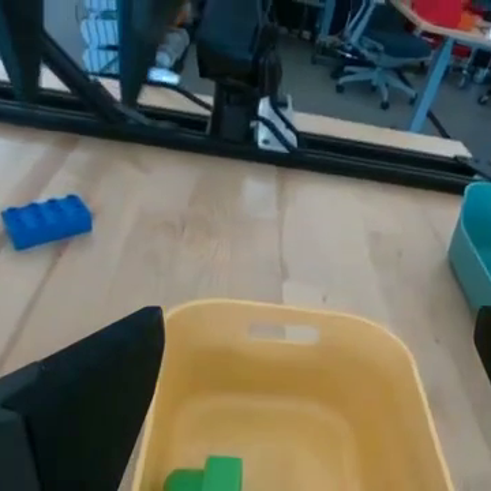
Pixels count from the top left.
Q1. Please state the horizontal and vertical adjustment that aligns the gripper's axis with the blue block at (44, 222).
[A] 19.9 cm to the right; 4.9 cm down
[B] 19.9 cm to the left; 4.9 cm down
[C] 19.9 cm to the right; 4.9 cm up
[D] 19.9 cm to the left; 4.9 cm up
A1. [B]

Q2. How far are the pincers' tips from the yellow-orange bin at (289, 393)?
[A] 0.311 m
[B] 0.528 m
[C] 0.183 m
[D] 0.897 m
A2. [C]

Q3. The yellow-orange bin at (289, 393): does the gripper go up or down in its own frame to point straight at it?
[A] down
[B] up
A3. [A]

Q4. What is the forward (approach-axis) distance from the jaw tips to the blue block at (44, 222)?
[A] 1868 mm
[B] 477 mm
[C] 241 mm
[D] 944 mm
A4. [C]

